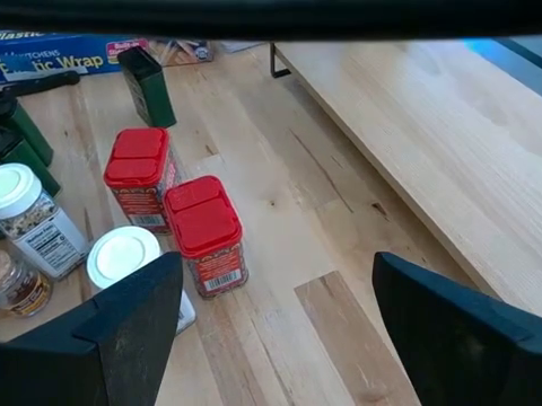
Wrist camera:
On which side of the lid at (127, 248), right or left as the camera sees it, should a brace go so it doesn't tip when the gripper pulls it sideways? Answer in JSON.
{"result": "right"}

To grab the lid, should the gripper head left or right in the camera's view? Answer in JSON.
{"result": "left"}

